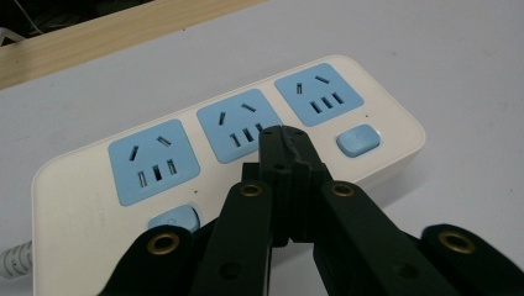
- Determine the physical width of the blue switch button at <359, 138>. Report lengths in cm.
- 1.2 cm.
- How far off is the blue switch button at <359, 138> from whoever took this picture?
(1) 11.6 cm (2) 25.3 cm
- 1
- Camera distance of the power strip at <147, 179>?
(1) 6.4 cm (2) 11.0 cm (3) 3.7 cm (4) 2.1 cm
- 2
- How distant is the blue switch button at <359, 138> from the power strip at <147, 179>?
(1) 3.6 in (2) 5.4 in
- 1
